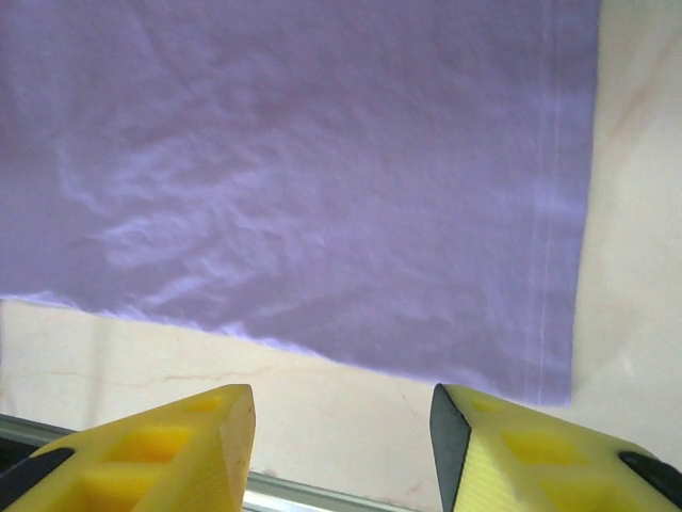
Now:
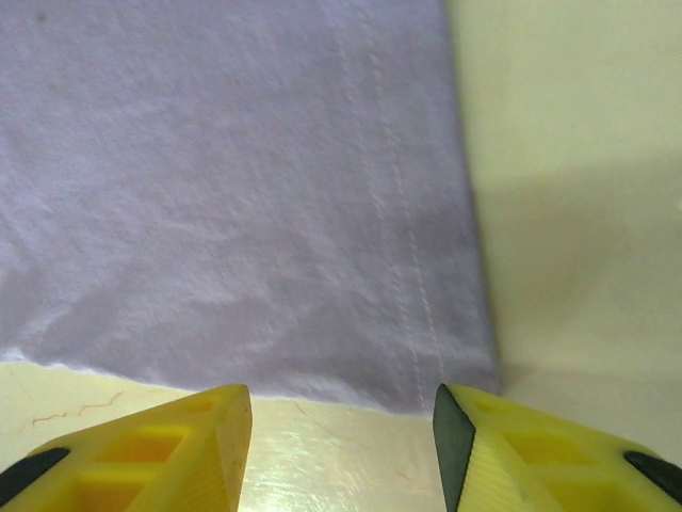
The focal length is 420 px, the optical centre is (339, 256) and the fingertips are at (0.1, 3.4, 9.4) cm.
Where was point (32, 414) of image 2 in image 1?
[167, 371]
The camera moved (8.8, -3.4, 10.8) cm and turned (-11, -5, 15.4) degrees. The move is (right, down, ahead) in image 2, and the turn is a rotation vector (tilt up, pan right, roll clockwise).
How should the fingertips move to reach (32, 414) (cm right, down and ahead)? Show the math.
Same point in image 1: (167, 371)
Lens distortion: small
Without the rotation = (167, 371) rotated by (11, 5, -15.4) degrees = (238, 320)
Disparity in x = 238 - 32 = 206 px
Pixels from centre = 238 - 339 = -101 px
Depth = (focal length × move right - pixels from centre × move ahead) / disparity = (420 × 8.8 - (-101) × 10.8) / 206 = (3696 - (-1090.8)) / 206 = 4786.8 / 206 = 23.2 cm
Right of the camera ≈ -17.1 cm
Down from the camera ≈ 8.9 cm
Offset = (right, down, depth) - fingertips = (-17.1, 8.9, 23.2) - (0.1, 3.4, 9.4) = (-17.2, 5.5, 13.8) cm
Between the fingers? no
